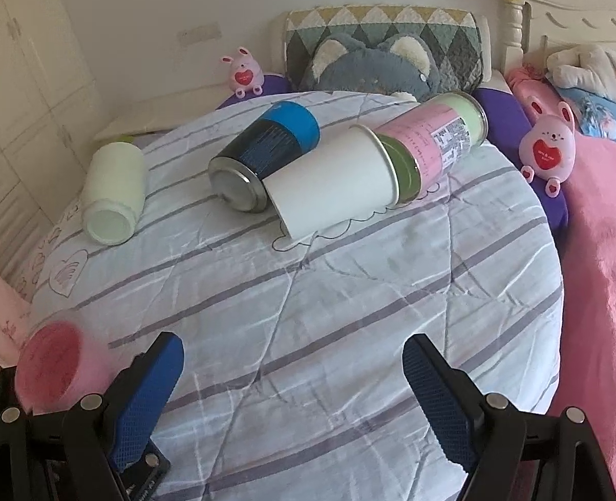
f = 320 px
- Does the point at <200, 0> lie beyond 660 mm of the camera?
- yes
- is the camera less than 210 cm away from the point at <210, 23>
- yes
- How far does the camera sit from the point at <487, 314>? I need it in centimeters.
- around 17.9 cm
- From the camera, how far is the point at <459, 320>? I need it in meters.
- around 0.180 m
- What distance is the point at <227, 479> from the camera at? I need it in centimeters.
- around 13.6 cm
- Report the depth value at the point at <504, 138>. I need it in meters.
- around 0.548 m
